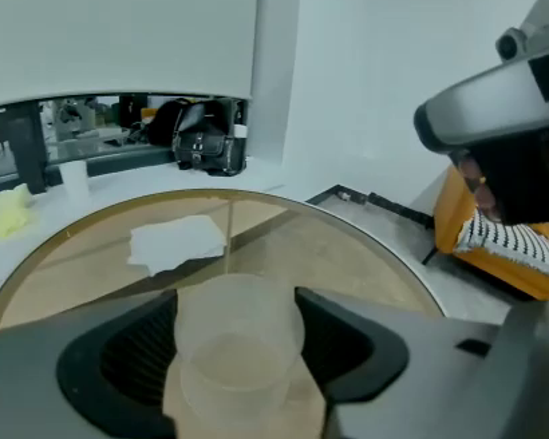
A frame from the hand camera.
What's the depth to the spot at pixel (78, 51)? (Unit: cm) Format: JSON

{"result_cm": 27.1}

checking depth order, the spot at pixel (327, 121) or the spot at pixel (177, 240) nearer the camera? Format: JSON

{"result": "spot at pixel (177, 240)"}

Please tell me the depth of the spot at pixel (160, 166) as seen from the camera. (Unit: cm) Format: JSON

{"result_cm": 72.0}

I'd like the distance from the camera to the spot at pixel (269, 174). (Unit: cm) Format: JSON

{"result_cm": 88.2}

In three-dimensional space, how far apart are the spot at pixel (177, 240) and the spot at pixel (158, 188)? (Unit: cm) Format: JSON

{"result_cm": 40.0}

